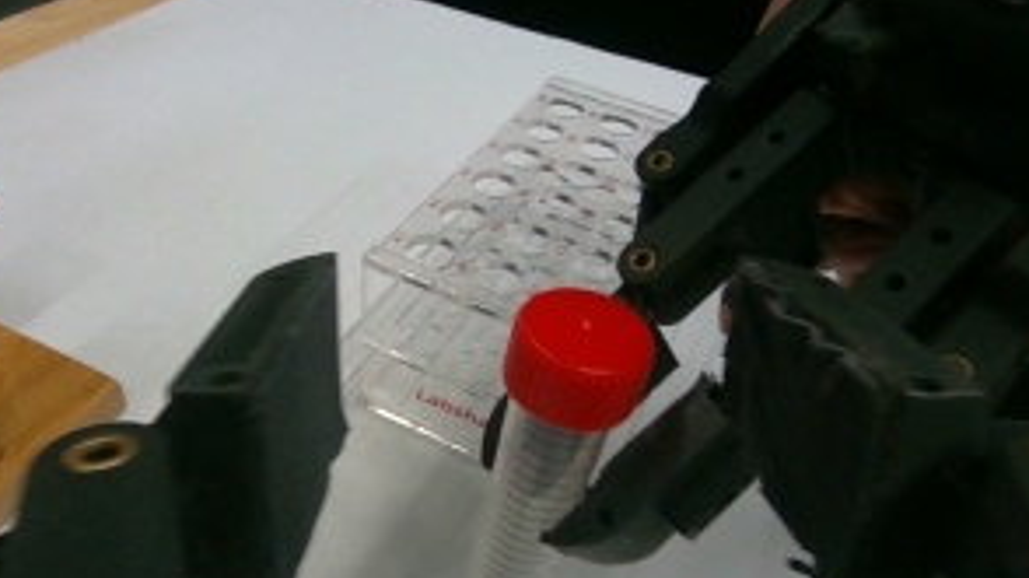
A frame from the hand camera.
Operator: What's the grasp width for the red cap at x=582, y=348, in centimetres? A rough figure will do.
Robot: about 2 centimetres
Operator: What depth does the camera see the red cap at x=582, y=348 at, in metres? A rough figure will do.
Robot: about 0.11 metres
